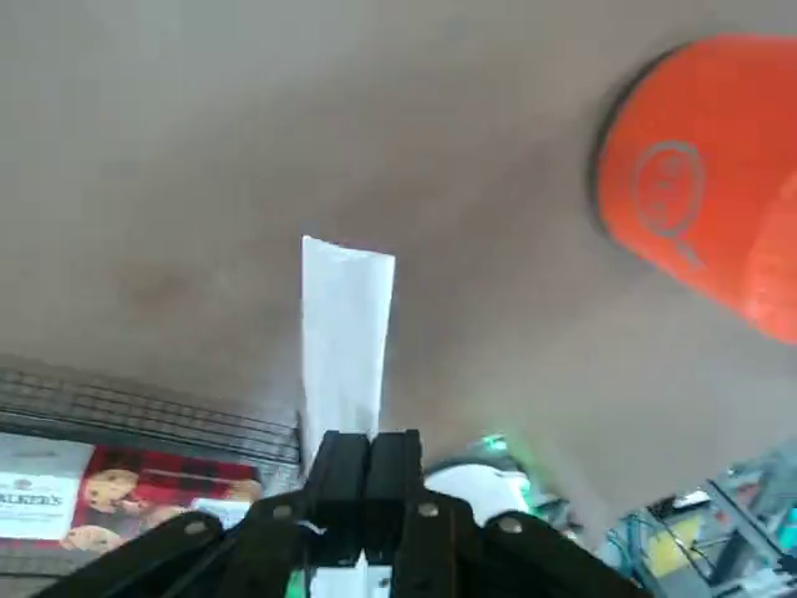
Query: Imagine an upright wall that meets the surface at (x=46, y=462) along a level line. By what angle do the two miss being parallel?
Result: 9 deg.
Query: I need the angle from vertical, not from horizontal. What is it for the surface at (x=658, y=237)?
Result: 0 deg.
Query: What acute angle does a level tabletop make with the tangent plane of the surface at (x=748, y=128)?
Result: 88 deg.
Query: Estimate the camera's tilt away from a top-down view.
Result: 33 deg.
